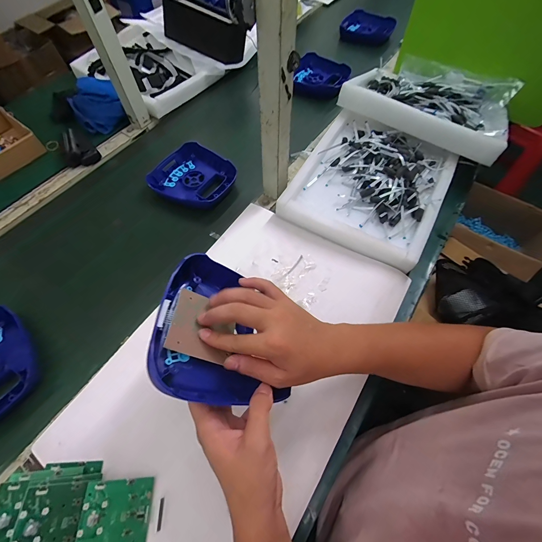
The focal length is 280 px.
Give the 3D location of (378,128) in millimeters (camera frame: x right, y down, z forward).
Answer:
(245, -325, 637)

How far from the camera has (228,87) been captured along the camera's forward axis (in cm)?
84.5

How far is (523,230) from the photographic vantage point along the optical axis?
1317 millimetres

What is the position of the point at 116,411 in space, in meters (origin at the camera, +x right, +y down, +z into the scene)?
(-0.236, 0.215, 0.428)

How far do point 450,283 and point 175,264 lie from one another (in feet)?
1.942

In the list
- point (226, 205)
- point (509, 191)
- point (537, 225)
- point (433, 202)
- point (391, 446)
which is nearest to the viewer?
point (391, 446)

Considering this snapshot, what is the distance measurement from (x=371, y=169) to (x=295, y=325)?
415mm

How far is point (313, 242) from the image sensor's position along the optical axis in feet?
1.860

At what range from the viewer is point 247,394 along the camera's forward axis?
1.077 ft

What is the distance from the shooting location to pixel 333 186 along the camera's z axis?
604 millimetres

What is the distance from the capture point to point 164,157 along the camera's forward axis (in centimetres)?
69.4

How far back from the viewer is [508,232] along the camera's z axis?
135.3 centimetres

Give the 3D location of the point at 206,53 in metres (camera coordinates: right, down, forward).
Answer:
(-0.189, -0.637, 0.820)

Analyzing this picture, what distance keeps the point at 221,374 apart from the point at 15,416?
0.422 m

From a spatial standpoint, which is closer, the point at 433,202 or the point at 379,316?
the point at 379,316

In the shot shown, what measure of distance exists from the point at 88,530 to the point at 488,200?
5.367 ft

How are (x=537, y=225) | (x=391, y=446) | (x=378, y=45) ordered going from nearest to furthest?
(x=391, y=446), (x=378, y=45), (x=537, y=225)

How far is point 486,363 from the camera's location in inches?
13.41

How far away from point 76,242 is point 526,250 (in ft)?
6.105

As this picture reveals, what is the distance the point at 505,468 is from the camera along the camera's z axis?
0.224m

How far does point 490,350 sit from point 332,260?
276mm

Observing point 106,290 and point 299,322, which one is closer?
point 299,322

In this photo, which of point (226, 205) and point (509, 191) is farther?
point (509, 191)
